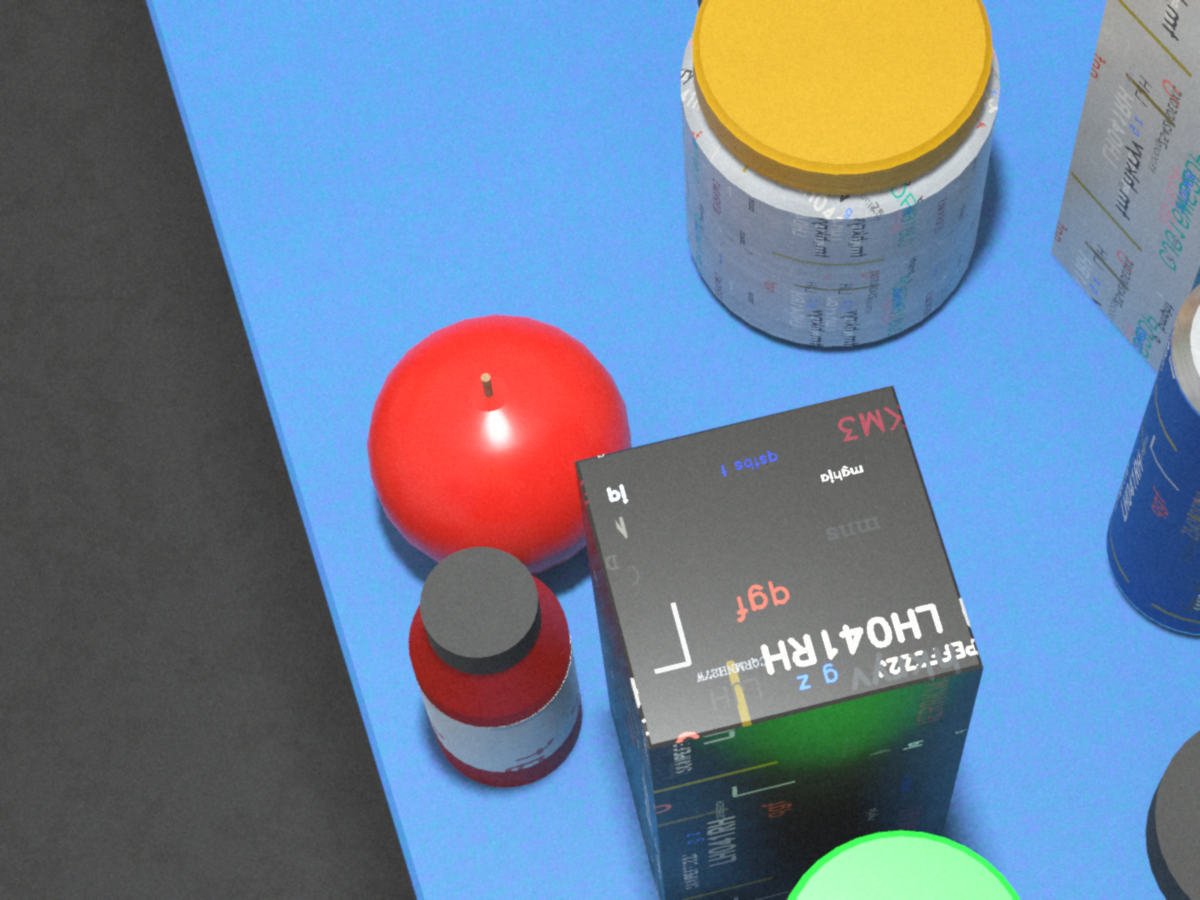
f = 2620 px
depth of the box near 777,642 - 56.8 cm
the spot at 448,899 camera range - 72.5 cm
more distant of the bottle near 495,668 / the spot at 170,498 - The spot at 170,498
